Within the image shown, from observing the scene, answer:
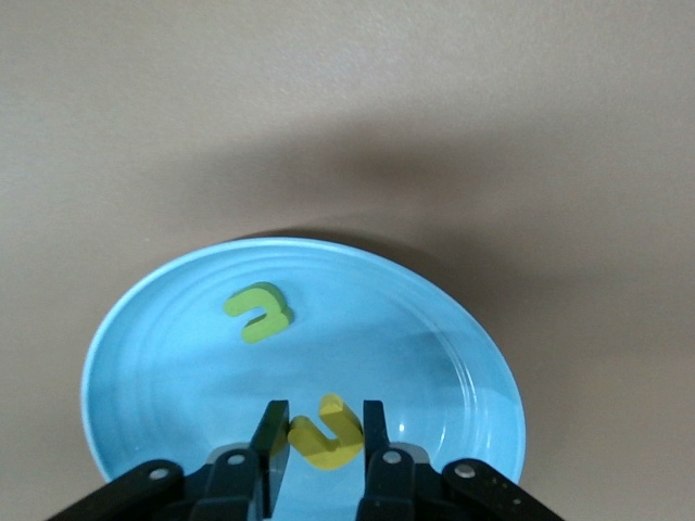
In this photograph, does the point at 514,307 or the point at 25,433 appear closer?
the point at 514,307

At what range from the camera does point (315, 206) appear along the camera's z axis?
0.174 metres

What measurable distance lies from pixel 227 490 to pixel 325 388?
0.323 feet

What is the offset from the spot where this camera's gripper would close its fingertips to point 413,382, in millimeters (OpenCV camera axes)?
(39, -9, 27)

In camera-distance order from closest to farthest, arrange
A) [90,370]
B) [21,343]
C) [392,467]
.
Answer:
[392,467] → [90,370] → [21,343]

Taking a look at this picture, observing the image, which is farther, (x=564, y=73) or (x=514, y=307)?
(x=514, y=307)

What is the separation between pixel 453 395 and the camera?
0.187m

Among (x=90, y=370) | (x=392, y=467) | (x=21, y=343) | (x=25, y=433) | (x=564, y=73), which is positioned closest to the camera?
(x=392, y=467)

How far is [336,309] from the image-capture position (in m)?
0.181

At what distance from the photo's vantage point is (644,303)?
0.180 m

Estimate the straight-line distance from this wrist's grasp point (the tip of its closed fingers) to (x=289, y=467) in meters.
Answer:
0.068

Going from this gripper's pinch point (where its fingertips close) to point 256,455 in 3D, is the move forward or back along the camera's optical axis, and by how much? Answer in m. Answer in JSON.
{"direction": "back", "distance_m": 0.044}

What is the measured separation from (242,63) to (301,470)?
191mm

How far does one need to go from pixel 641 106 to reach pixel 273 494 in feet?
0.609

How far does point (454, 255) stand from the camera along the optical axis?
0.582 feet

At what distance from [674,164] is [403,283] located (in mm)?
113

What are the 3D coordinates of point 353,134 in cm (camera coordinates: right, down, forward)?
(0.1, -5.1, 16.3)

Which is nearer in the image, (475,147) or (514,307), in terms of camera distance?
(475,147)

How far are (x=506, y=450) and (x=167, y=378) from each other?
0.516 ft

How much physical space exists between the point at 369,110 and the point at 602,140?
8.9 centimetres

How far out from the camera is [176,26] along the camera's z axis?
6.09 inches

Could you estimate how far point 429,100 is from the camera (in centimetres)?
15.8

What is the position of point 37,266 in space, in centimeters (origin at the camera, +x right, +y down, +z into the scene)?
(-14.5, 0.1, 19.3)

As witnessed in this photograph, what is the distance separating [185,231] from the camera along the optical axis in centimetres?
18.2

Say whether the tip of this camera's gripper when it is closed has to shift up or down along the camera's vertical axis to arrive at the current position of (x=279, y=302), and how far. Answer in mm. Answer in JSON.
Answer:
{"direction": "up", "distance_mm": 46}

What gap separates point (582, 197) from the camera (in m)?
0.166

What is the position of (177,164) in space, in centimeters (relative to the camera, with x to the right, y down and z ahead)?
(-7.1, -4.1, 17.2)
